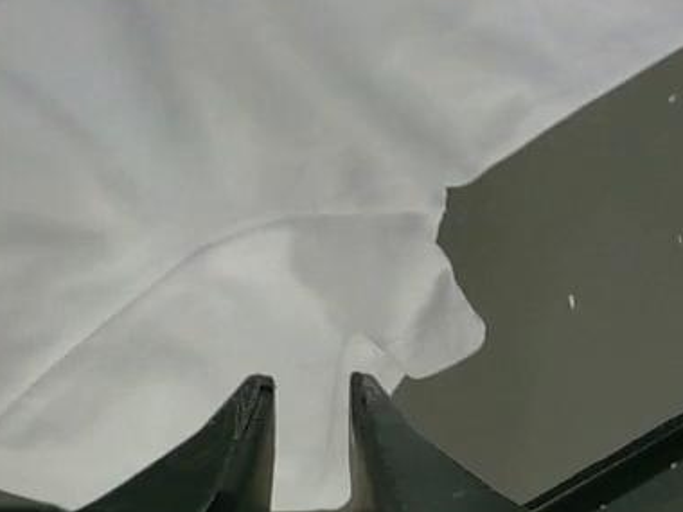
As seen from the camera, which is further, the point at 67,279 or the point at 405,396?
the point at 405,396

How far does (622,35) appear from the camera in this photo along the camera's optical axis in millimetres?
259

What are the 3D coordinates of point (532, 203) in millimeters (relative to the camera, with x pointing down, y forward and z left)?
(-20, 274, -73)

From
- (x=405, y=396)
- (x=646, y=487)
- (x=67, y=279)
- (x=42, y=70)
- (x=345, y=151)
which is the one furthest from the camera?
(x=646, y=487)

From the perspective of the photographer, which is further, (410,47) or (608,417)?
(608,417)

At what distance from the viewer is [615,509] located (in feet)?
1.33

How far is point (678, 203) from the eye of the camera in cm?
31.5

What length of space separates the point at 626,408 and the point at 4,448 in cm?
29.9

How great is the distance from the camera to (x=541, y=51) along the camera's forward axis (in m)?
0.25

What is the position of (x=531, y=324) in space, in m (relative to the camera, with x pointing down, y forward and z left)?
(0.029, 0.303, -0.081)

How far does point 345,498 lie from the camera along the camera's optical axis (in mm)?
297

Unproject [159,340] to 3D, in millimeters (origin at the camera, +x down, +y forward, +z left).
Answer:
(27, 223, 59)

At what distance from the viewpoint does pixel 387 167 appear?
237 mm

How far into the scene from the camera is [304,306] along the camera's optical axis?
245 mm

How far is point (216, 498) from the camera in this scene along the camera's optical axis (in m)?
0.08

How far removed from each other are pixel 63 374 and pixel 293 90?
0.366 ft

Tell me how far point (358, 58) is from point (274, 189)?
4.7 centimetres

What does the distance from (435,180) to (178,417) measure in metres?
0.12

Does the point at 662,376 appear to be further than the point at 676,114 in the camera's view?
Yes

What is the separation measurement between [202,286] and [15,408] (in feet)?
0.23

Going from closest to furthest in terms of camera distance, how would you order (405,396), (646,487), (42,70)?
(42,70), (405,396), (646,487)

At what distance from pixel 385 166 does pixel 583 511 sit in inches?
10.41

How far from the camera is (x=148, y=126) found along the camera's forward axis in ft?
0.64
